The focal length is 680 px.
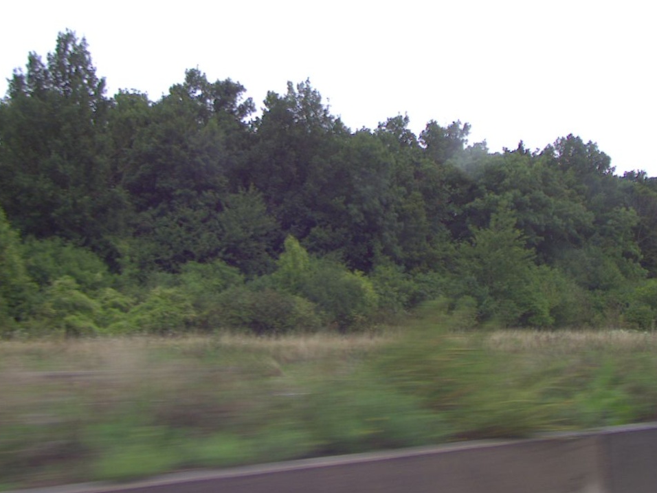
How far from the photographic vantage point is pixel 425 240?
2117 inches

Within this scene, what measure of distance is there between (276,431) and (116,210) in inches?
1585

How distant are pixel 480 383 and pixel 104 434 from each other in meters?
2.36

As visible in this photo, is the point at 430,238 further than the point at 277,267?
Yes

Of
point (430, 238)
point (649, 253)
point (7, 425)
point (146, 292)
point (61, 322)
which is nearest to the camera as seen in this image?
point (7, 425)

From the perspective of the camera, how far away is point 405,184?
188ft

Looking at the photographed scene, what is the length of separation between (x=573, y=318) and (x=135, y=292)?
35996 millimetres

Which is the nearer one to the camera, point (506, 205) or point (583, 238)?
point (506, 205)

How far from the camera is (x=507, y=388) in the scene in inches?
171

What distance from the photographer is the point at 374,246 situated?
160ft

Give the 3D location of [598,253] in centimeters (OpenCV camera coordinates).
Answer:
(2540, 82, 6742)

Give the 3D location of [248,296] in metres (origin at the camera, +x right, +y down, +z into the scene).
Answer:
(-4.19, 2.51, 34.92)

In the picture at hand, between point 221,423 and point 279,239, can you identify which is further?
point 279,239

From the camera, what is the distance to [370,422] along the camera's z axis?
3742 millimetres

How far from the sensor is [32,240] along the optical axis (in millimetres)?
34208

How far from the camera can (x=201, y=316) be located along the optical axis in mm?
32014

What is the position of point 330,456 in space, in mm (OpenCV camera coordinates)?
(10, 1076, 3552)

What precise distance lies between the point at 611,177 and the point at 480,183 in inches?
871

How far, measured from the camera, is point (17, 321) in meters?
27.4

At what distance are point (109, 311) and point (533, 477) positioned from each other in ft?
95.6

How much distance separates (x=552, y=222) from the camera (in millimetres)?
64868

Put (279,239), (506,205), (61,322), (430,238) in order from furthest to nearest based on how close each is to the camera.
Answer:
(430,238), (506,205), (279,239), (61,322)

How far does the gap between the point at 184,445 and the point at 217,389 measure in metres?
0.62
